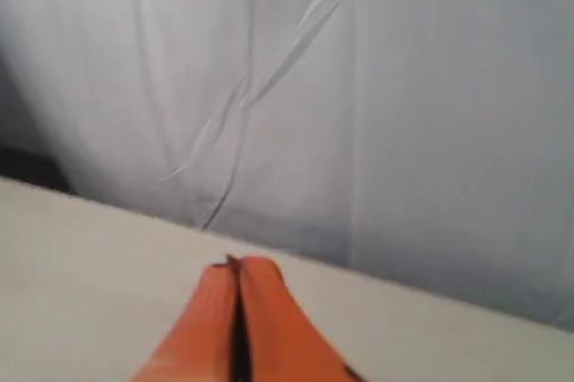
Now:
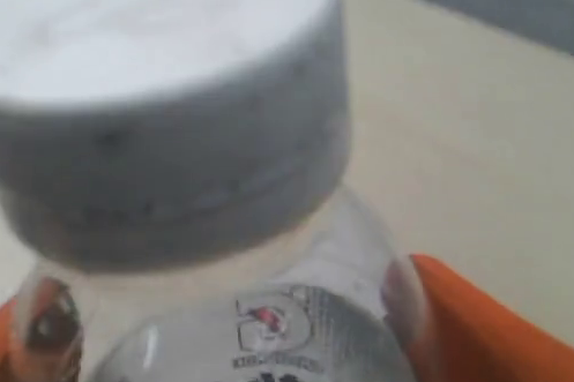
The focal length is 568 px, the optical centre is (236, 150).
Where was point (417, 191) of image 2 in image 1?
hidden
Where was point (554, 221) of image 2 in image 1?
hidden
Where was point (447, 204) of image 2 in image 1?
hidden
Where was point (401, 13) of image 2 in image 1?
[184, 241]
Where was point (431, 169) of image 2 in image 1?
hidden
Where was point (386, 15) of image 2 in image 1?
[174, 244]
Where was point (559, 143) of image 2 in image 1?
hidden
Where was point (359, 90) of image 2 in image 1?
[153, 307]
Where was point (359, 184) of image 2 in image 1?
hidden
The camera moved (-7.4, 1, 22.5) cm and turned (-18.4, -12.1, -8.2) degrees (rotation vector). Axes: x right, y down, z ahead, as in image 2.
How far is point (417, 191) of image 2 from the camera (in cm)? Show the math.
Same point in image 1: hidden, so can't triangulate
Depth by eye ≈ 45.7 cm
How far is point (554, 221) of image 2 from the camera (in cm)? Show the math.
Same point in image 1: hidden, so can't triangulate
Depth by eye ≈ 43.4 cm
